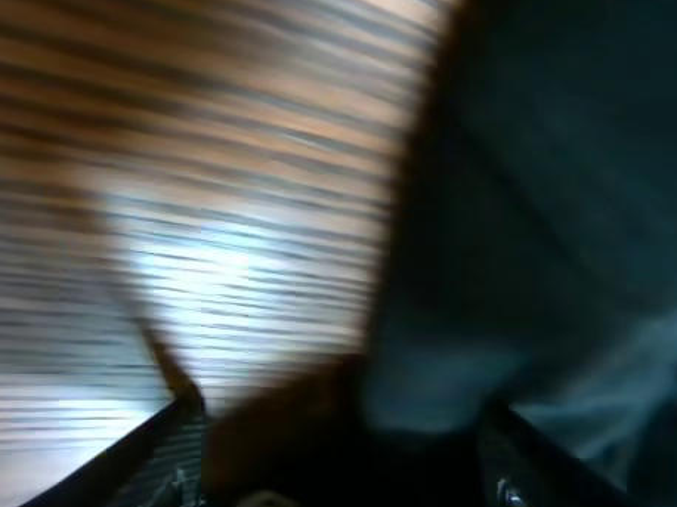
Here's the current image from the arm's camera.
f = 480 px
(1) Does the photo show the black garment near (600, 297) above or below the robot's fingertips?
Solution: above
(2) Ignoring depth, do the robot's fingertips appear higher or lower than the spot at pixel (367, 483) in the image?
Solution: higher
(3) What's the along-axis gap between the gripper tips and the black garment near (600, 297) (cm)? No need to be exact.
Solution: 2
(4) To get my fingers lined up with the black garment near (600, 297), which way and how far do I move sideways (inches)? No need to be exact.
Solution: right by 2
